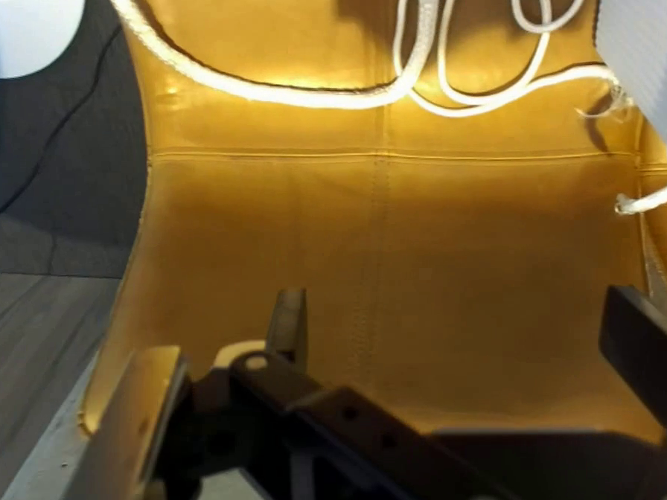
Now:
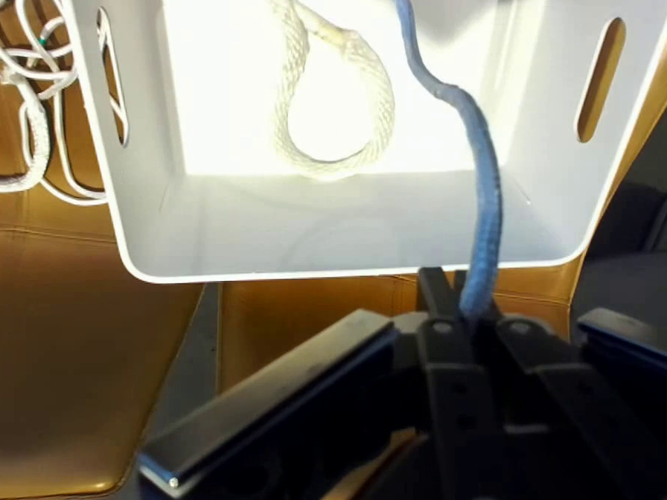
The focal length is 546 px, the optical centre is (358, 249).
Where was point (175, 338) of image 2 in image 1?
[636, 271]
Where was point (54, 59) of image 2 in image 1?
out of view
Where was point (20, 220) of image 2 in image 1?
[381, 142]
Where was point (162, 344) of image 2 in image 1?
[624, 280]
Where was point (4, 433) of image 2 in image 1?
[468, 395]
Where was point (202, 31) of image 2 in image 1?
out of view
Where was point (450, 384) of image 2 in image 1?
on the gripper
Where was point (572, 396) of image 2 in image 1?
on the gripper
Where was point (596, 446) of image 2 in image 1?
on the gripper
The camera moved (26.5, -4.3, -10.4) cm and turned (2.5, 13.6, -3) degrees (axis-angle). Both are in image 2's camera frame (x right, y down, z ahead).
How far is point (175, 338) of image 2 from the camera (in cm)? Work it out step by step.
In image 1: (636, 271)
Lens distortion: small
Corrected for the turn = (636, 271) rotated by (-2.5, -13.6, 3) degrees = (487, 302)
Disparity in x = 487 - 175 = 312 px
Pixels from centre = 487 - 358 = 129 px
Depth = (focal length * move right - pixels from centre * move ahead) / disparity = (546 * 26.5 - 129 * (-10.4)) / 312 = (14469 - (-1341.6)) / 312 = 15810.6 / 312 = 50.7 cm
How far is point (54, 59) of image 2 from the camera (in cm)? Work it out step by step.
In image 1: out of view, so can't triangulate
Depth by eye: about 49.3 cm
